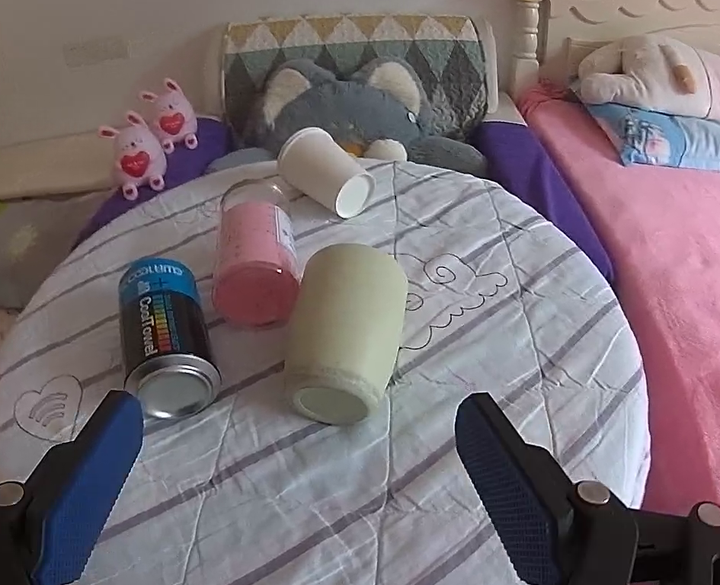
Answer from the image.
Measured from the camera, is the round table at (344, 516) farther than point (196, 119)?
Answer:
Nope
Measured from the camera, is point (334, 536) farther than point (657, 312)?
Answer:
Nope
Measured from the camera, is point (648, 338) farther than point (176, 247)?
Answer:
Yep
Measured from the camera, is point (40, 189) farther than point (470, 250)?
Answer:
Yep
